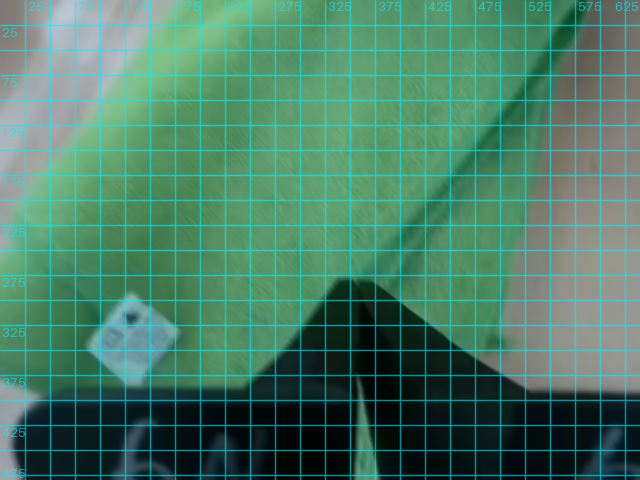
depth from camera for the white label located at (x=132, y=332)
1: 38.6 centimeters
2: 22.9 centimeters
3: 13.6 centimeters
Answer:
3
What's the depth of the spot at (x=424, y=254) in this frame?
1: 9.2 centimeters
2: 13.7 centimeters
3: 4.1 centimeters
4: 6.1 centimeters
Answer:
2
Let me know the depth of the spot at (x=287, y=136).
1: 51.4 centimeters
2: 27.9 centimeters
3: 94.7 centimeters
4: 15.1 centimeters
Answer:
4
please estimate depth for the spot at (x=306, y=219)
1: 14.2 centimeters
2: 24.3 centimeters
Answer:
1
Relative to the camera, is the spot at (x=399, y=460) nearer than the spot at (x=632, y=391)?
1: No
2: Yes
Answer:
2
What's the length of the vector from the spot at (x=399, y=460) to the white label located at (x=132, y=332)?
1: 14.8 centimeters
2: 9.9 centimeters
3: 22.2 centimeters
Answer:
2
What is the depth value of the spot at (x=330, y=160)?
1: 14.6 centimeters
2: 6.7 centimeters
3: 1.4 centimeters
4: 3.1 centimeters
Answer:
1
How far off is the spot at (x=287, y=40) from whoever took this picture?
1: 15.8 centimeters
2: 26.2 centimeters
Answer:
1
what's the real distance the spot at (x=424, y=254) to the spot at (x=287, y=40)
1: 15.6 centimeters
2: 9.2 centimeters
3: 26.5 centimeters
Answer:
2
